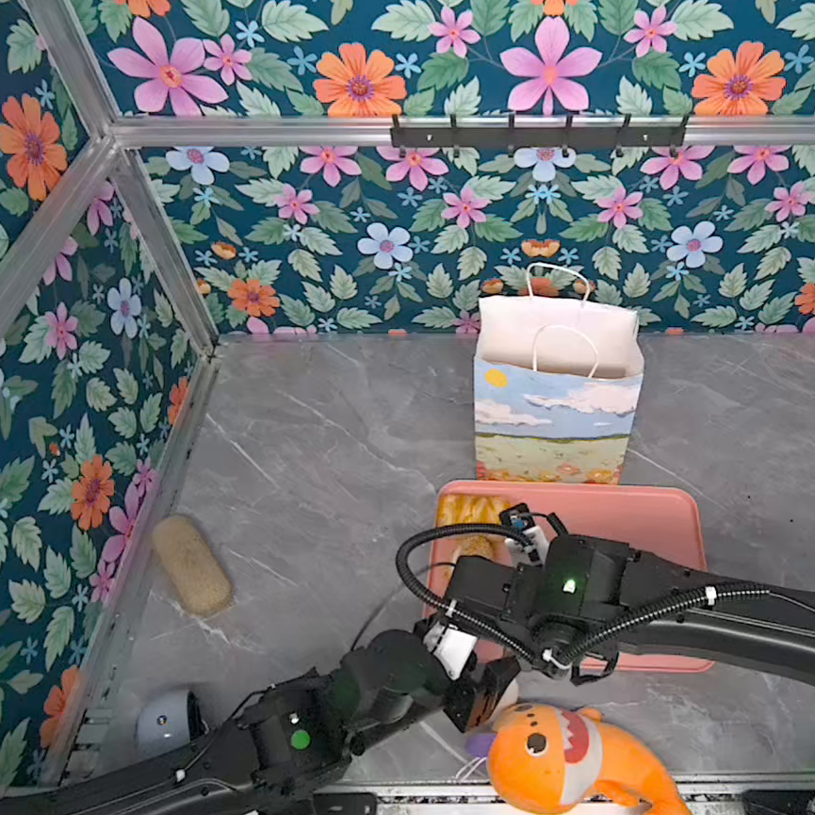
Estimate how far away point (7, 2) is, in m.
0.787
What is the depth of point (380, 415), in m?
1.131
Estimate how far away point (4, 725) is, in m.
0.792
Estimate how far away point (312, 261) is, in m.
1.142
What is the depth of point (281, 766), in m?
0.556
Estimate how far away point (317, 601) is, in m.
0.931
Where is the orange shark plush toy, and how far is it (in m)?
(542, 757), 0.718 m
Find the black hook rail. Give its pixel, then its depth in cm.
(401, 137), 93.6 cm
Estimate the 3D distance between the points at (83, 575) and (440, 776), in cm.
55.4
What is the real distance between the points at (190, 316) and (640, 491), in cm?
82.1
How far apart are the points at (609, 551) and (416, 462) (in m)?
0.600
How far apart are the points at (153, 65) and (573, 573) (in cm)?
84.8
